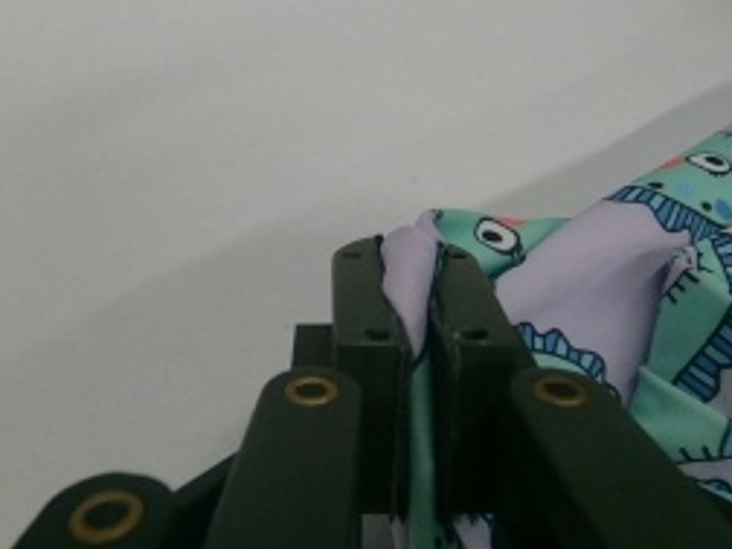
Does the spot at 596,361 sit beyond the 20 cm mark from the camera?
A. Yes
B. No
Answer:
B. No
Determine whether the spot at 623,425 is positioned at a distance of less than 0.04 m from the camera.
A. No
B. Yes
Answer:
A. No
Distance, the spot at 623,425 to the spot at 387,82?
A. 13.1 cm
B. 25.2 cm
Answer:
A. 13.1 cm
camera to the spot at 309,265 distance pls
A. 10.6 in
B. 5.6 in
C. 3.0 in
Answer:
B. 5.6 in
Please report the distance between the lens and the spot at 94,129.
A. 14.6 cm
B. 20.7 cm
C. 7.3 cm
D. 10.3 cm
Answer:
A. 14.6 cm
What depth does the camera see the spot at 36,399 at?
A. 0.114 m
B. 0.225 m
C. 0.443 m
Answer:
A. 0.114 m
